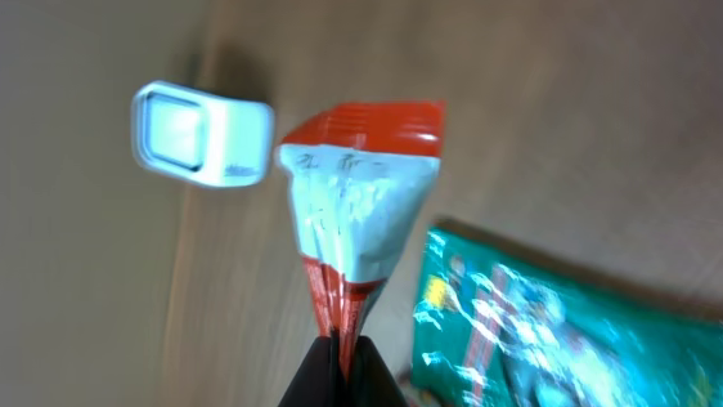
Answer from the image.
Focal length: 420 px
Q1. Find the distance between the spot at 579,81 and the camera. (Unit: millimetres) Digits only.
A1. 258

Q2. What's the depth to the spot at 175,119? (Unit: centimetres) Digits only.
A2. 41.2

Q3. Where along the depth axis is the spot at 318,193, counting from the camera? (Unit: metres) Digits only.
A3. 0.089

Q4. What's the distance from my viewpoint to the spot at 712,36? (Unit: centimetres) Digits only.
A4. 21.9

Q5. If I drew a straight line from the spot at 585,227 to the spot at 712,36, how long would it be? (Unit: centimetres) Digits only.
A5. 11.8

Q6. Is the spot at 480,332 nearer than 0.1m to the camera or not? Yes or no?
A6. no

